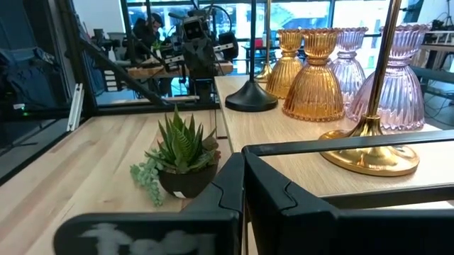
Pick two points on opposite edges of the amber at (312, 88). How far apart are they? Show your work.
Actual size: about 9.4 cm
Opposite edges: (309, 29), (314, 121)
Size in the image = sqrt((314 - 309)^2 + (121 - 29)^2) = 92 px
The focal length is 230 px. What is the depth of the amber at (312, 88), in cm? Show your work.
Depth = focal length * actual size / size in the image = 230 * 9.4 / 92 = 23.5 cm
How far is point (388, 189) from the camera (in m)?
0.135
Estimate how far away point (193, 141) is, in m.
0.320
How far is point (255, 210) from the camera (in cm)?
8.5
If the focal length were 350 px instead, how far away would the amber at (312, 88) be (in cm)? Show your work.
Depth = focal length * actual size / size in the image = 350 * 9.4 / 92 = 35.8 cm
